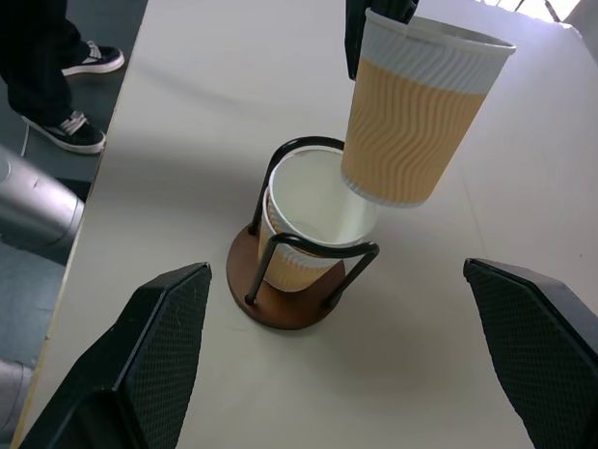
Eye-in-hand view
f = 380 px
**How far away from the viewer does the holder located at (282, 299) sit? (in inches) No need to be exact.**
12 inches

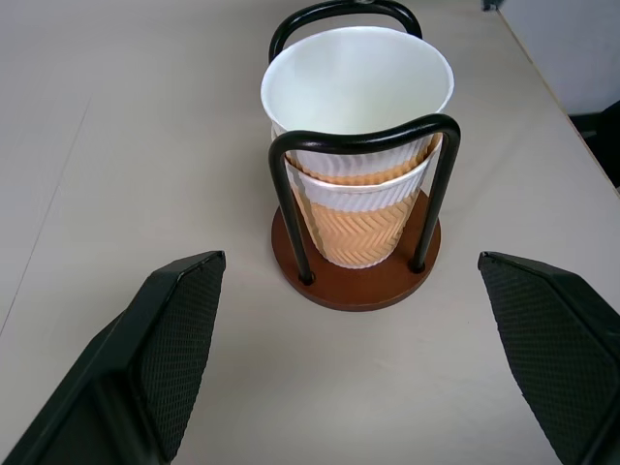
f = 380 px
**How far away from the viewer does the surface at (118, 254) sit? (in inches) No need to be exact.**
10 inches

